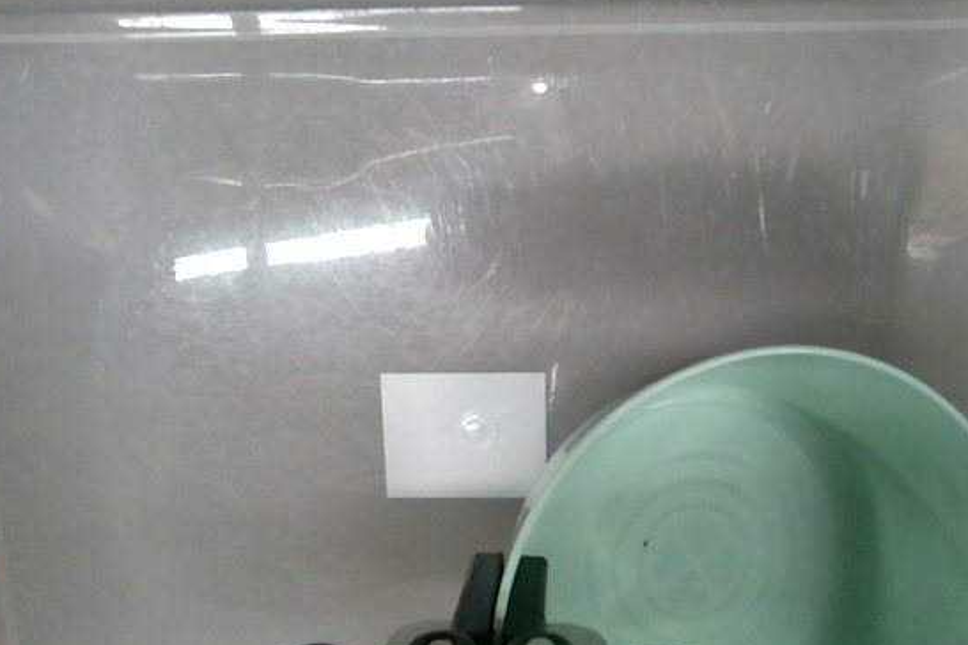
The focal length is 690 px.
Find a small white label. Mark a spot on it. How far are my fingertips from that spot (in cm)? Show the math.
Where the fingertips would meet: pixel (506, 623), depth: about 16.4 cm
Small white label: pixel (463, 435), depth: about 19.0 cm
Ahead = object depth - fingertip depth = 19.0 - 16.4 = 2.6 cm
Right of the fingertips: about -1.3 cm
Down from the fingertips: about -4.3 cm
Distance = sqrt(ahead^2 + right^2 + down^2) = sqrt(2.6^2 + (-1.3)^2 + (-4.3)^2) = 5.2 cm
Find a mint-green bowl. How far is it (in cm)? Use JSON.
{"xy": [786, 516], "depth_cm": 18.1}
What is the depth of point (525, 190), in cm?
17.7
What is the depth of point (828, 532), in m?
0.179
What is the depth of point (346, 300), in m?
0.184
